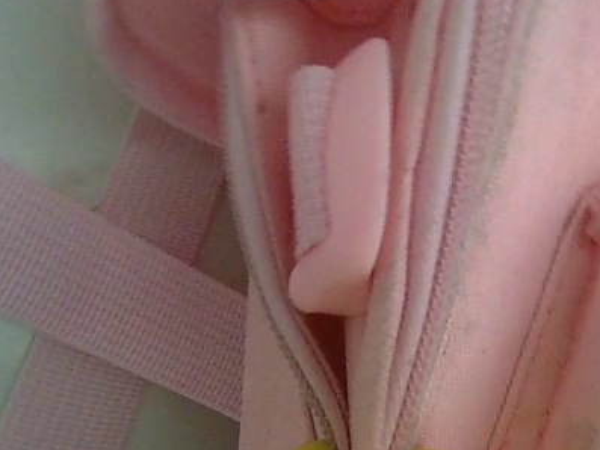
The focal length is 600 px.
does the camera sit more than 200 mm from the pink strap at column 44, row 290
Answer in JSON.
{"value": false}
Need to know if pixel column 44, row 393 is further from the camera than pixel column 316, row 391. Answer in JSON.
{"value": true}
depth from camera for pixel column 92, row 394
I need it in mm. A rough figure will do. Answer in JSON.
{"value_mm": 127}
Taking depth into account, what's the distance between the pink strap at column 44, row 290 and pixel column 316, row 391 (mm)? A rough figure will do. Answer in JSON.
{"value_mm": 68}
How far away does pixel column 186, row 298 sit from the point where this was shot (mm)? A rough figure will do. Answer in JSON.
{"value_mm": 140}
